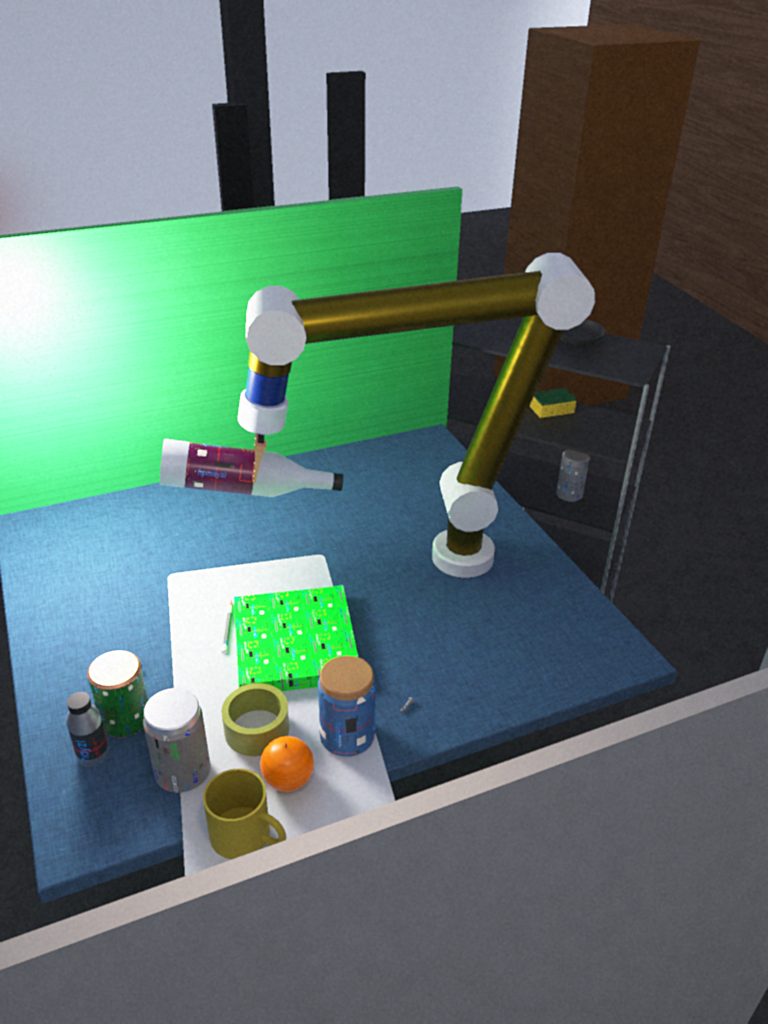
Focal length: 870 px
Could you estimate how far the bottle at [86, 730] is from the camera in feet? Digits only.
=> 3.9
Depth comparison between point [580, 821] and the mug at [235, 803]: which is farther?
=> mug at [235, 803]
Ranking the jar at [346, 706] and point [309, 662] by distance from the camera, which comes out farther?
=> point [309, 662]
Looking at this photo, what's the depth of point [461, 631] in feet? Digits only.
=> 4.8
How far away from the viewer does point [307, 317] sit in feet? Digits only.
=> 4.2
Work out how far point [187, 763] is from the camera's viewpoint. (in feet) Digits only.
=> 3.8
